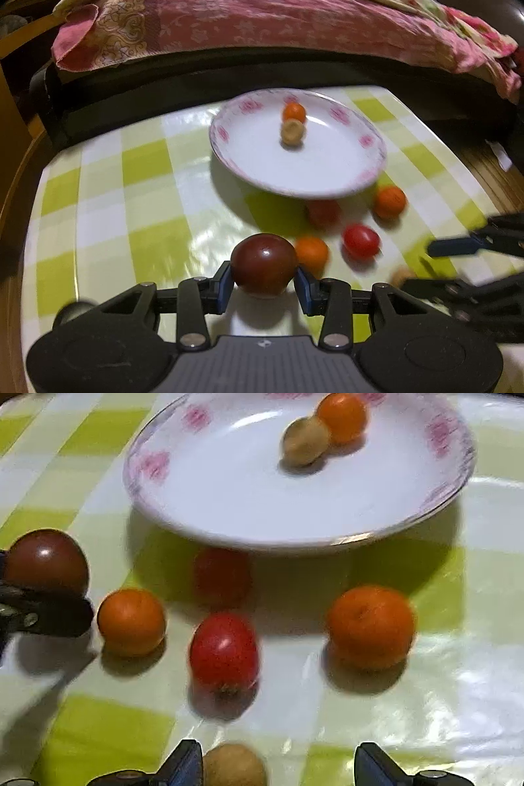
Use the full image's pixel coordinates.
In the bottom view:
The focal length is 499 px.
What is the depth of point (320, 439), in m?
0.259
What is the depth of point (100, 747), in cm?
19.5
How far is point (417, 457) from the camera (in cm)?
26.0
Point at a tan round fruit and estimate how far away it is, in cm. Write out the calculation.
Position in the image: (305, 443)
Opposite edges: (281, 441), (329, 441)
Span in the image = 329 − 281 = 48 px
Actual span ≈ 2.6 cm
Depth = focal length × actual span ÷ span in the image = 499 × 2.6 ÷ 48 = 27.0 cm
